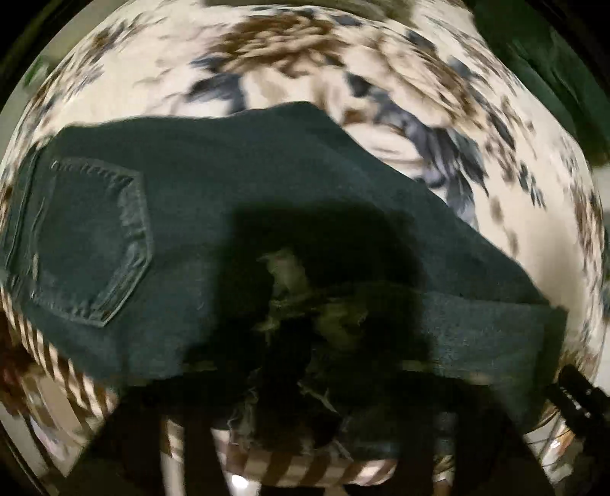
Operator: depth from camera for the spot at pixel (192,154)
Use centimeters. Roughly is fine.
Robot: 13
Operator: Determine the distance from the spot at pixel (203,137) to the spot at pixel (414,276). Use centimeters. Roughly is fine.
Robot: 17
Operator: Depth of the spot at pixel (329,213) from the viewer in centimeters? Roughly is fine.
Robot: 14
Operator: depth of the spot at pixel (286,234)
Use centimeters. Roughly is fine.
Robot: 13
Operator: What's the distance to the spot at pixel (446,326) from the camera position in centimeters? Roughly is fine.
Robot: 13
Operator: How much distance lies between the spot at pixel (286,234) and the spot at pixel (446,326), point to point in centimeters? Roughly is fine.
Robot: 12
